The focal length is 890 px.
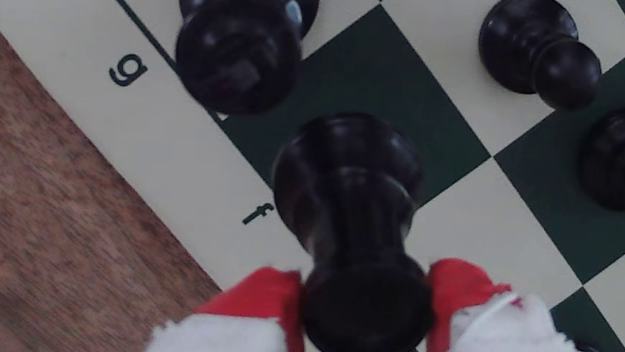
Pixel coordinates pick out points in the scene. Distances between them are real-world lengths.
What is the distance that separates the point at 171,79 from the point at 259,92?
5.8 cm

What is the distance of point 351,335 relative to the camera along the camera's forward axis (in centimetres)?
10.8

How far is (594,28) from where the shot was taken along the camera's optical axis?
161 millimetres

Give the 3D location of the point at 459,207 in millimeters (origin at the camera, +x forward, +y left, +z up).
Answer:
(173, -29, -6)

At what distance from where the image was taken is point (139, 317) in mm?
181

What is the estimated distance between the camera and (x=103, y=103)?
6.40 inches

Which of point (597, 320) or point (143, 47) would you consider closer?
point (143, 47)

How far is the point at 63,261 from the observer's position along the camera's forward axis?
0.176m

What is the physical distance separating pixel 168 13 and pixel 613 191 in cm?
9.1

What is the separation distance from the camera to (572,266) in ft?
0.586

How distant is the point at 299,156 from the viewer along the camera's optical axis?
0.126 meters

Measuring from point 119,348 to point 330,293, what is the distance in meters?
0.091

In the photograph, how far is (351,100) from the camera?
16.5 centimetres

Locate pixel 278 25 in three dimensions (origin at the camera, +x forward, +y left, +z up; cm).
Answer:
(10.8, 0.4, 1.8)

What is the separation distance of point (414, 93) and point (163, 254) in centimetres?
5.9

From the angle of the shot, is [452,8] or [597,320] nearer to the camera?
[452,8]

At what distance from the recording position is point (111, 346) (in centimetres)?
18.4

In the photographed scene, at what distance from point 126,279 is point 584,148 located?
95mm

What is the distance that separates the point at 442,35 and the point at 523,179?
0.033 meters

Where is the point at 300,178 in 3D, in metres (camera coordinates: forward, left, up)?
(0.124, 0.002, 0.000)
